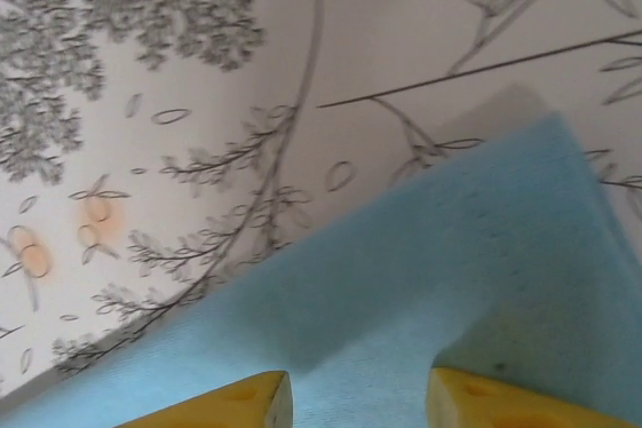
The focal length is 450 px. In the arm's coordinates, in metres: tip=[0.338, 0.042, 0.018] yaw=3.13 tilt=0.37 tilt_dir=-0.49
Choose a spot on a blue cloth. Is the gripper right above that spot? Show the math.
Blue cloth: pixel (444, 311)
Where the gripper would land: (365, 381)
Offset right in the picture ≈ 0.017 m
Offset up in the picture ≈ 0.019 m
Picture right, in the arm's axes = (cos(yaw), sin(yaw)) = (cos(3.13), sin(3.13)) = (-1.000, 0.012)
Picture up, in the arm's axes = (-sin(yaw), cos(yaw)) = (-0.012, -1.000)
Move = offset right * picture right + offset up * picture up = 0.017 * (-1.000, 0.012) + 0.019 * (-0.012, -1.000) = (-0.017, -0.019) m
Goal = tip + move = (0.338, 0.042) + (-0.017, -0.019) = (0.321, 0.023) m
Distance to move = sqrt((-0.017)^2 + (-0.019)^2) = 0.025 m
Lined up (within 0.02 m)? 0.025 >= 0.02, so no
